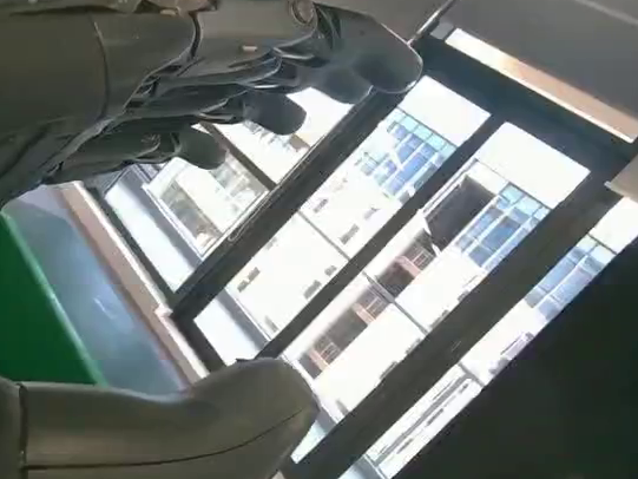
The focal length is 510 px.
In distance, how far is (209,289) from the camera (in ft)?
8.98

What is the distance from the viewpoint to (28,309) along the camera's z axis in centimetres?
45.8

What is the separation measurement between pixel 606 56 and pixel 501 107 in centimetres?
42.7

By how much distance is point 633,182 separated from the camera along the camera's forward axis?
76.00 inches

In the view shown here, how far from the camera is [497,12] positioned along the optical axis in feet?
7.76

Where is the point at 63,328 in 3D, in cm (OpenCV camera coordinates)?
(-23.4, 8.1, 44.1)

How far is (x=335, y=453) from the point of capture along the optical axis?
2.24m

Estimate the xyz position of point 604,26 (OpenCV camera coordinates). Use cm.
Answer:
(114.5, -86.0, 215.2)

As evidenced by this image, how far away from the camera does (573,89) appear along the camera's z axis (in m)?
2.16

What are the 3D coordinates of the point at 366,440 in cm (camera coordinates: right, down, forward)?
(20.2, 88.2, 222.3)

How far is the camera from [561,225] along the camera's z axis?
6.916 ft

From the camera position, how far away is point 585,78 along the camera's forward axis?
2.14 meters

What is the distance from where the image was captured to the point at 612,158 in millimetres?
2090

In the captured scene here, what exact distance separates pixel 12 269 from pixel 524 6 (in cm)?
243.6

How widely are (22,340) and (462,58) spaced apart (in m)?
2.44

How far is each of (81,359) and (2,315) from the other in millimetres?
111

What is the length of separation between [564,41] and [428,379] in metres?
1.53
